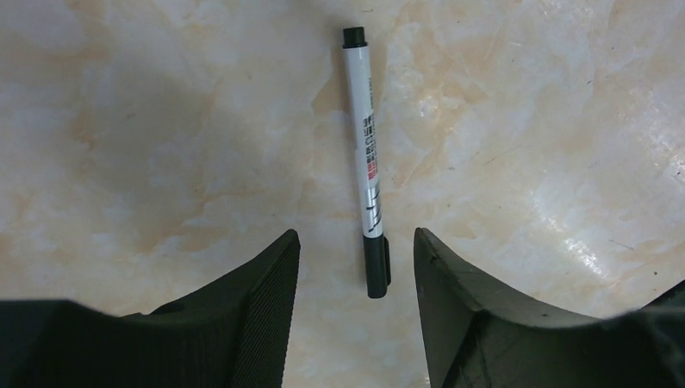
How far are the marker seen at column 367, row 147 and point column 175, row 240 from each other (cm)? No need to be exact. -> 11 centimetres
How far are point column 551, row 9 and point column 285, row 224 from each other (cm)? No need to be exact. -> 16 centimetres
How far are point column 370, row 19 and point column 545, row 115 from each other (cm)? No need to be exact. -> 10 centimetres
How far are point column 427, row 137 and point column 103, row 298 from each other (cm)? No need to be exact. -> 20 centimetres
